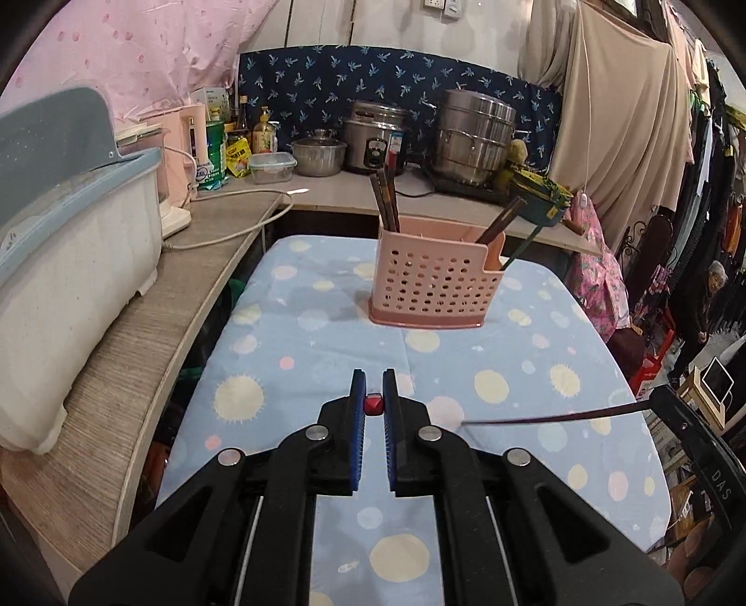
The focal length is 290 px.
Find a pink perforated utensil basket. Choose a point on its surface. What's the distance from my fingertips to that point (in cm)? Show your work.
Where the fingertips would meet: pixel (373, 376), depth ≈ 13.1 cm
Pink perforated utensil basket: pixel (433, 278), depth ≈ 37.4 cm
Forward = object depth - fingertip depth = 37.4 - 13.1 = 24.3 cm
Right of the fingertips ≈ 8.0 cm
Down from the fingertips ≈ -6.6 cm
Straight-line distance = √(forward² + right² + down²) = √(24.3² + 8.0² + (-6.6)²) = 26.4 cm
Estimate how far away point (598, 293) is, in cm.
87.8
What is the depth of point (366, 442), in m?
0.276
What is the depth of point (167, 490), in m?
0.186
